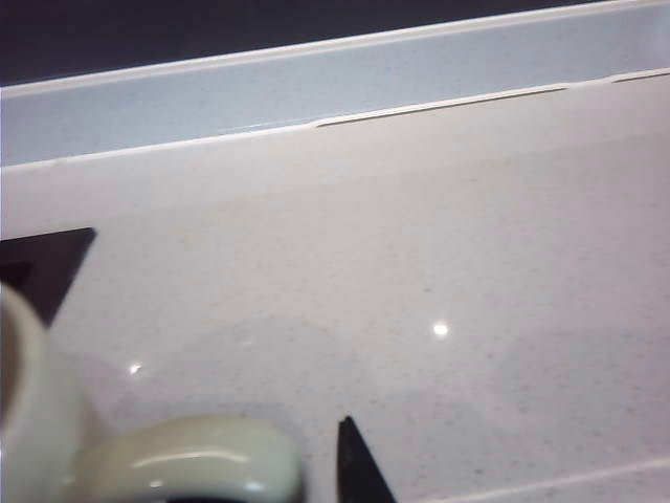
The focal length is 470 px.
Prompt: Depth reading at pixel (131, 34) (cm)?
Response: 33.3 cm

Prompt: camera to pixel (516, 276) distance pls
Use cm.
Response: 21.4 cm

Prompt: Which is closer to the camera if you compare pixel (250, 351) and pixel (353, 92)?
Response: Pixel (250, 351)

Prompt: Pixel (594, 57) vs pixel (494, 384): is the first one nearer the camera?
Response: No

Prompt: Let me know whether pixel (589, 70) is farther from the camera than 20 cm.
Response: Yes

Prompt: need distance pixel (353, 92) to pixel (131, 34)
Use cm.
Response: 16.0 cm

